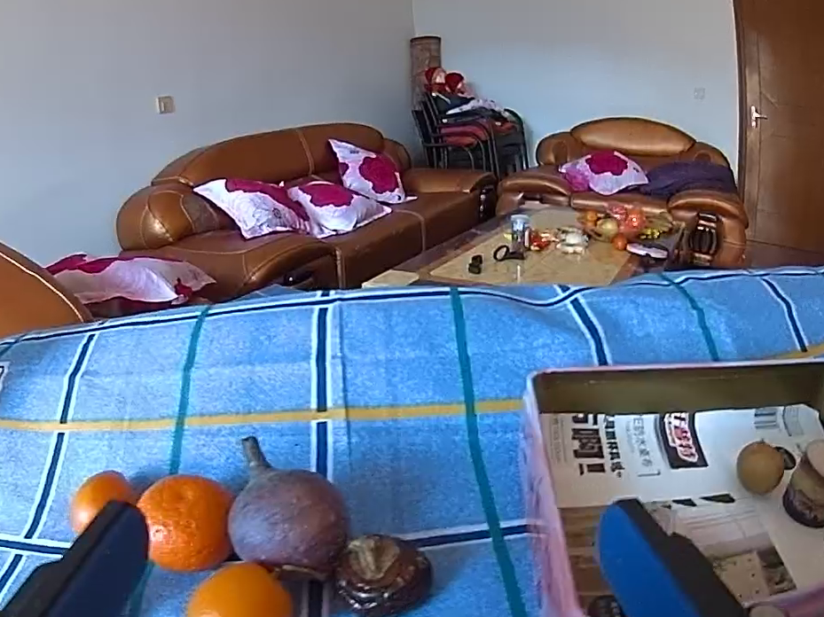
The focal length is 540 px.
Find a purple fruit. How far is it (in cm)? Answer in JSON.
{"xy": [290, 517], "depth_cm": 19.0}
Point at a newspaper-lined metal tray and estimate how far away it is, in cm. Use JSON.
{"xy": [660, 437], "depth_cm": 25.2}
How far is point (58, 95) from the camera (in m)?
1.866
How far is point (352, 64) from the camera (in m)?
3.386
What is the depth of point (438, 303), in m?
0.315
